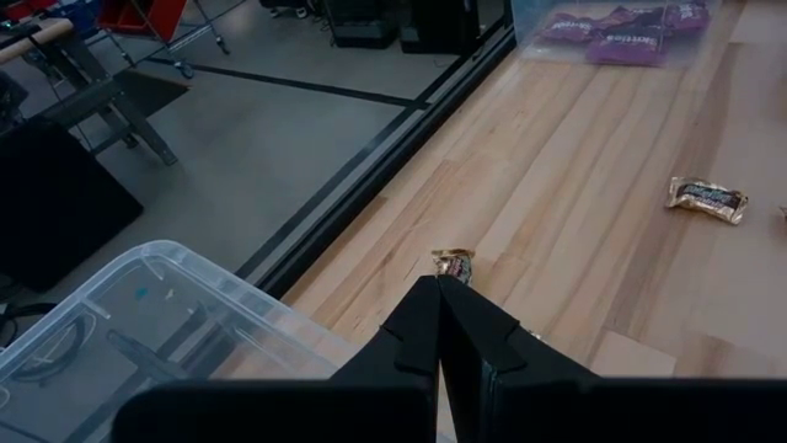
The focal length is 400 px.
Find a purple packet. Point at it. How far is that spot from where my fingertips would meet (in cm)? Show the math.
Where the fingertips would meet: pixel (433, 294), depth ~ 11.0 cm
Purple packet: pixel (567, 28), depth ~ 48.8 cm
Ahead = object depth - fingertip depth = 48.8 - 11.0 = 37.8 cm
Right of the fingertips ~ 20.2 cm
Down from the fingertips ~ -26.1 cm
Straight-line distance = sqrt(ahead**2 + right**2 + down**2) = sqrt(37.8**2 + 20.2**2 + (-26.1)**2) = 50.2 cm
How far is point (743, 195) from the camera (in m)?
0.308
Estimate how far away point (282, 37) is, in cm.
344.2
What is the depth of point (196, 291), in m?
0.221
